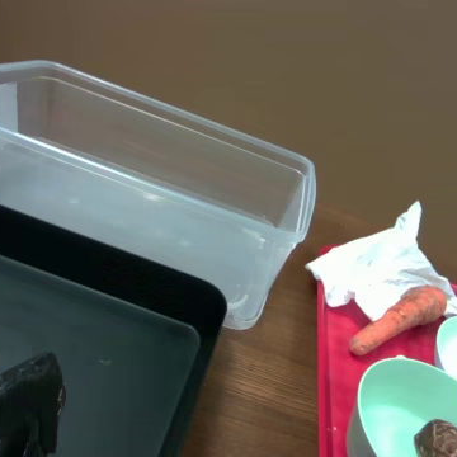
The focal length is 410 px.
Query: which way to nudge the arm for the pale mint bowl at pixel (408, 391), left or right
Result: With respect to the fingers, the pale mint bowl at pixel (408, 391) is located on the right.
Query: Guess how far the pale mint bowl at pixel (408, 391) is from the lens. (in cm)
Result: Looking through the camera, the pale mint bowl at pixel (408, 391) is about 32.4 centimeters away.
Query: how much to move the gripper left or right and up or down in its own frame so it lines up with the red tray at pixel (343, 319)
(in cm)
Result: To line the gripper up with the red tray at pixel (343, 319) in its own frame, it should move 7.5 centimeters right and 18.3 centimeters down.
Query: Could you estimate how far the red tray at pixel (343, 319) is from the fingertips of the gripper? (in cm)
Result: The straight-line distance between the gripper tips and the red tray at pixel (343, 319) is 31.9 centimeters.
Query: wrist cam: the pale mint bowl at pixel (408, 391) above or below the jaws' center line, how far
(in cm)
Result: Relative to where the jaws point in the wrist view, the pale mint bowl at pixel (408, 391) is 18.6 centimeters down.
